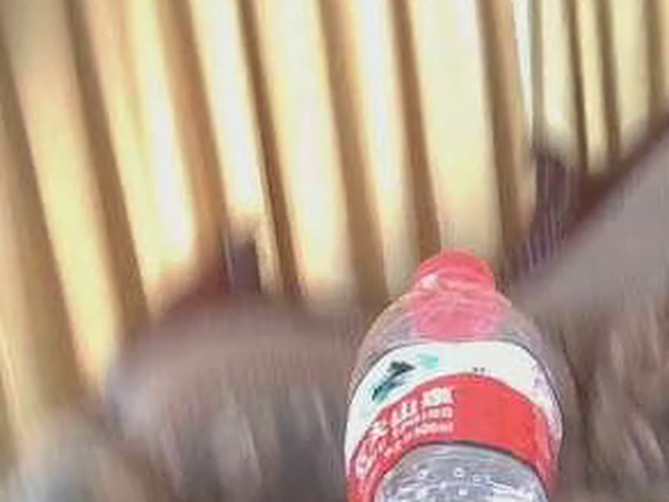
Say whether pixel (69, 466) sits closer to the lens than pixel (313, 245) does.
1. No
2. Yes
2.
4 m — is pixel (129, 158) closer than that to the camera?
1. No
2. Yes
2.
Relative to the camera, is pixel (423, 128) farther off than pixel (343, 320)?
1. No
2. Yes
2.
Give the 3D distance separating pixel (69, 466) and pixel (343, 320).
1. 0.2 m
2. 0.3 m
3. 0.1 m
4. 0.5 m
4.
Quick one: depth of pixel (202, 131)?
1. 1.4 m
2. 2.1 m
2.
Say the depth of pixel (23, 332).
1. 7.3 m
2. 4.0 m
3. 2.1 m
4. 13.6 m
3.
